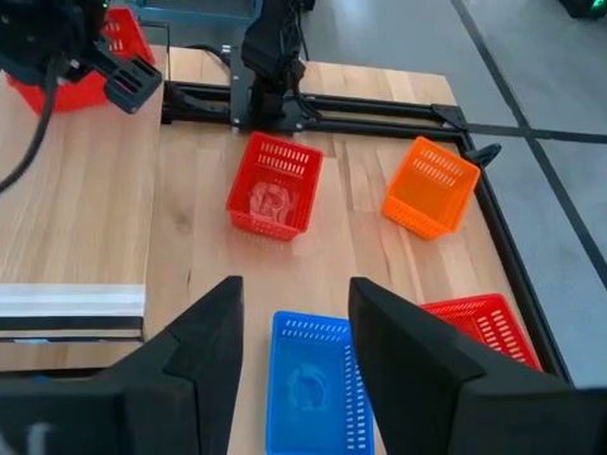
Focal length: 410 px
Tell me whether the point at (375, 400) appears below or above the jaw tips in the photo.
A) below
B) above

A

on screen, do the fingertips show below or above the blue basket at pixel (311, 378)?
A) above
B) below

A

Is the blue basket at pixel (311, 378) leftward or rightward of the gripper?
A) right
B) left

A

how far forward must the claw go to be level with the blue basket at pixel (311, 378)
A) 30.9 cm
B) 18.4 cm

A

